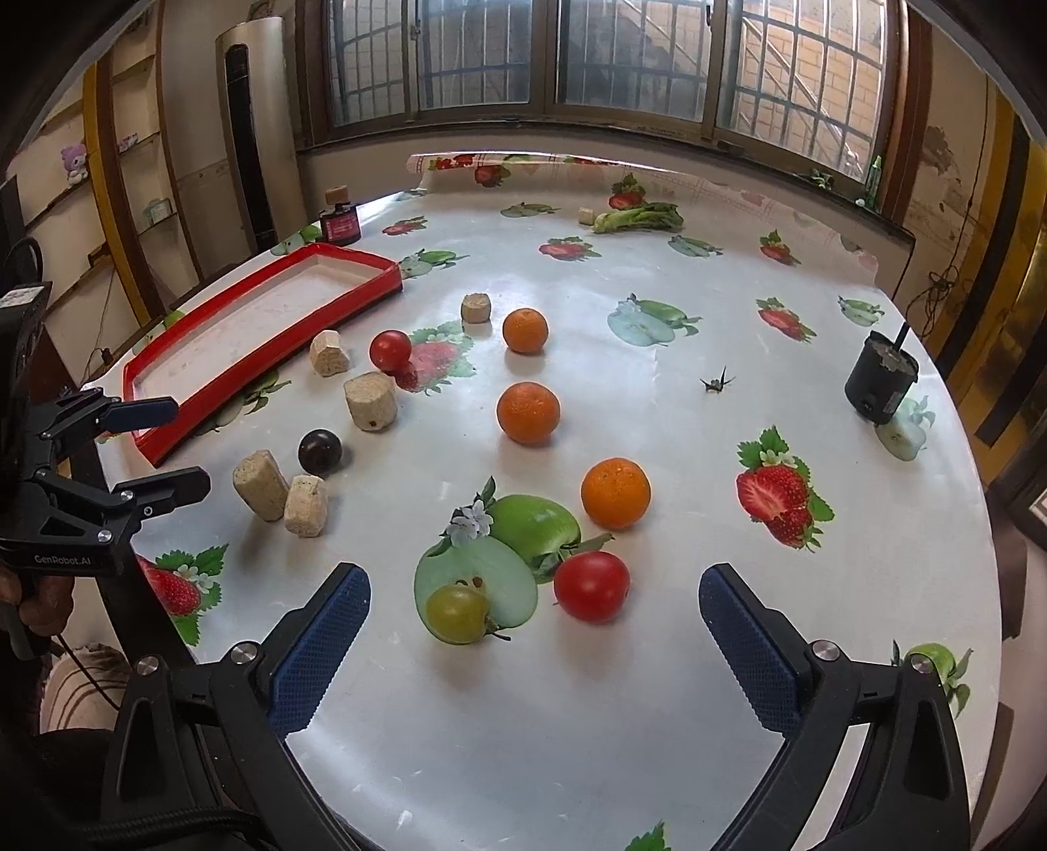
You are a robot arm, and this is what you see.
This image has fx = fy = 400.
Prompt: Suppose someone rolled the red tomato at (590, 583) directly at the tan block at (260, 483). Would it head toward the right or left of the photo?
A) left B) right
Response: A) left

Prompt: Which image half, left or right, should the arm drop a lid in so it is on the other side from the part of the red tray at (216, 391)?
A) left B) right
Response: B) right

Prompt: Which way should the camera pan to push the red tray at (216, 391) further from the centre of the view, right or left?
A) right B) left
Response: A) right

